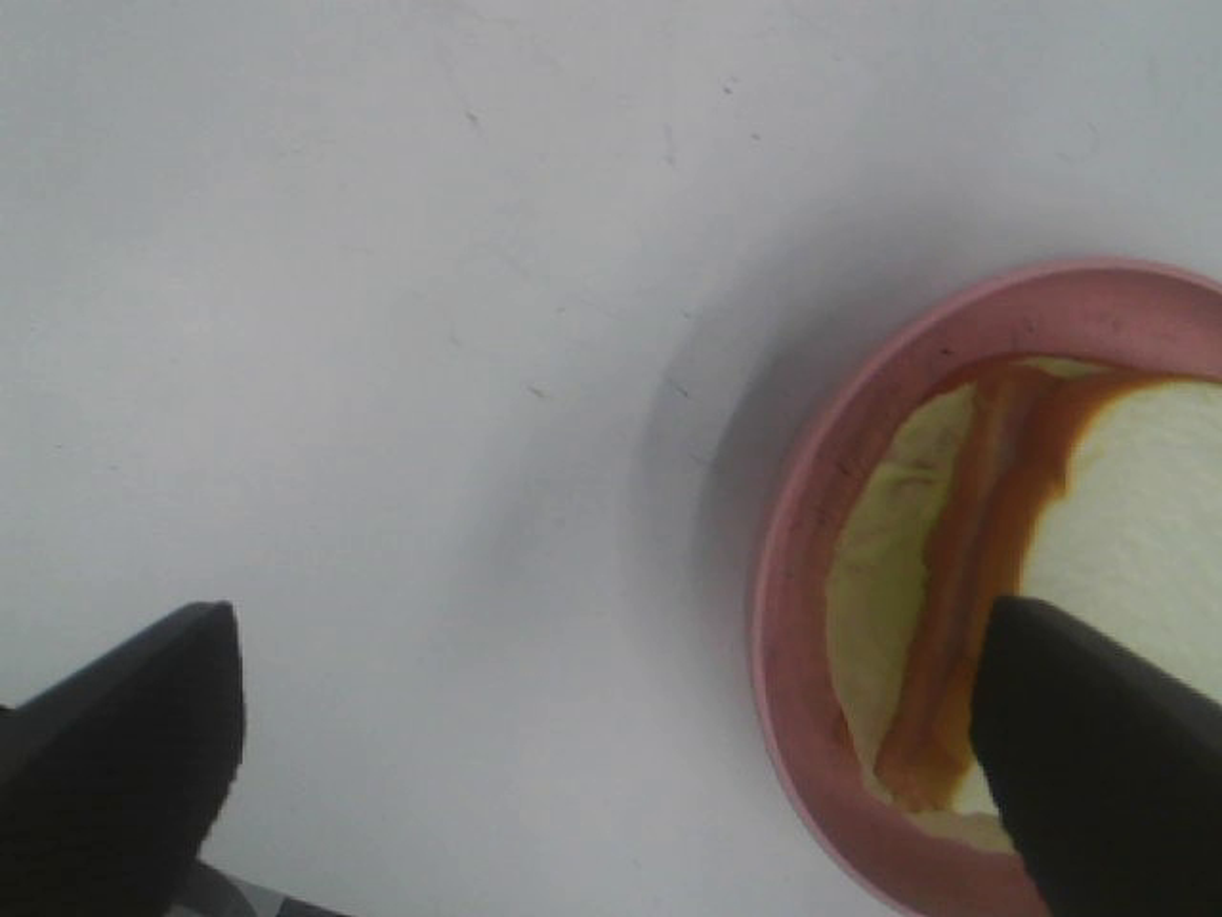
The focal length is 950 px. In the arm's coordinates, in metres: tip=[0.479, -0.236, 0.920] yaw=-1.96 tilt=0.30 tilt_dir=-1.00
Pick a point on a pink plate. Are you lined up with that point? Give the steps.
Pink plate: at (1131, 314)
Going straight down, the gripper lands at: (499, 460)
Offset right in the image ~ 0.186 m
Offset up in the image ~ 0.045 m
Image right, in the arm's axes = (cos(yaw), sin(yaw)) = (cos(-1.96), sin(-1.96)) = (-0.379, -0.925)
Image up, in the arm's axes = (-sin(yaw), cos(yaw)) = (0.925, -0.379)
Move = offset right * image right + offset up * image up = 0.186 * (-0.379, -0.925) + 0.045 * (0.925, -0.379) = (-0.029, -0.189) m
Target = tip + move = (0.479, -0.236) + (-0.029, -0.189) = (0.450, -0.425) m
Distance to move = sqrt((-0.029)**2 + (-0.189)**2) = 0.191 m
Lined up (within 0.02 m)? 0.191 >= 0.02, so no
